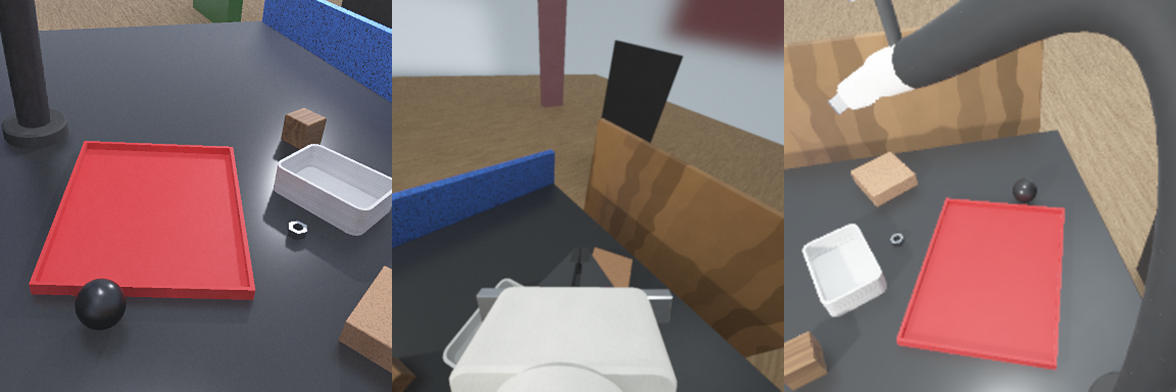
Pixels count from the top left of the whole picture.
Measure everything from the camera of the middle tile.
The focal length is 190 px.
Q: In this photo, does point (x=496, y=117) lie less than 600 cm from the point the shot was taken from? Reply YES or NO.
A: YES
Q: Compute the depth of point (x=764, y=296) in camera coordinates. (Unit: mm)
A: roughly 441 mm
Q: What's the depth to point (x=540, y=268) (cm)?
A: roughly 41.2 cm
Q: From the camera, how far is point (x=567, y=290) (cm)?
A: roughly 9.0 cm
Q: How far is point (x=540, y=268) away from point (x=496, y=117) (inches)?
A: roughly 98.4 in
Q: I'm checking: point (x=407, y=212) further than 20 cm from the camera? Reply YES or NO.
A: YES
